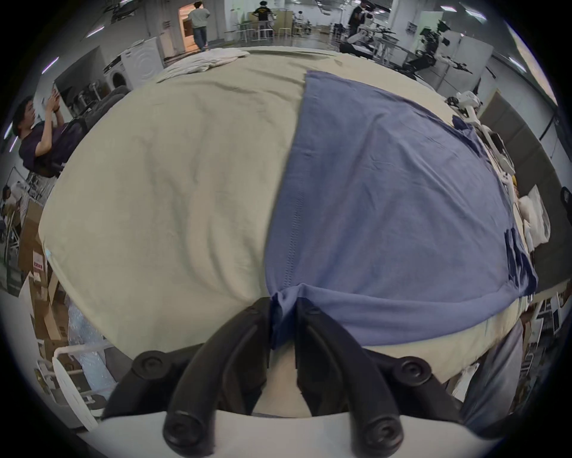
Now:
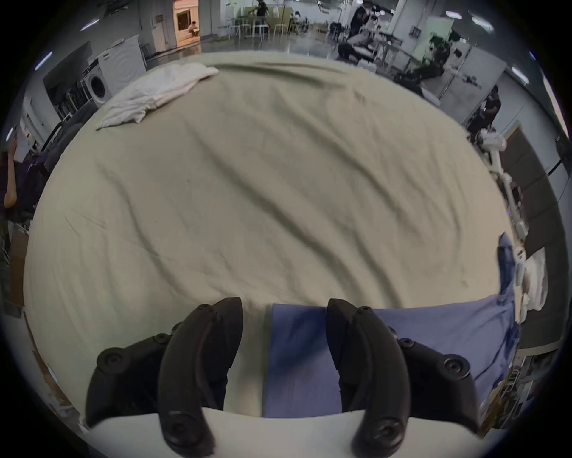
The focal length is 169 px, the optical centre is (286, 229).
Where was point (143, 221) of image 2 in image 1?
[228, 86]
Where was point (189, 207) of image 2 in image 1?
[256, 81]
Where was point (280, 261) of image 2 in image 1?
[301, 89]
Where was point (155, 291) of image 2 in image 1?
[237, 97]
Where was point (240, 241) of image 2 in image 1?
[283, 85]
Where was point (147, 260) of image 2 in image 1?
[232, 92]
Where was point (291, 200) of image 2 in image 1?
[304, 81]
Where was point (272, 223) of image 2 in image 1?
[297, 83]
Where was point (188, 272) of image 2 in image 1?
[258, 91]
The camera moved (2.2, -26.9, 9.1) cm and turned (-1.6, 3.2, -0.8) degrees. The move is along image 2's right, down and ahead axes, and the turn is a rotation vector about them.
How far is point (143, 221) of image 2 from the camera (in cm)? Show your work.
Match in image 1: (228, 86)
Lens distortion: too large to triangulate
Depth ≈ 12.5 cm
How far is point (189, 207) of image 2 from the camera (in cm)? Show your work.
Match in image 1: (256, 81)
Lens distortion: too large to triangulate
Depth ≈ 13.5 cm
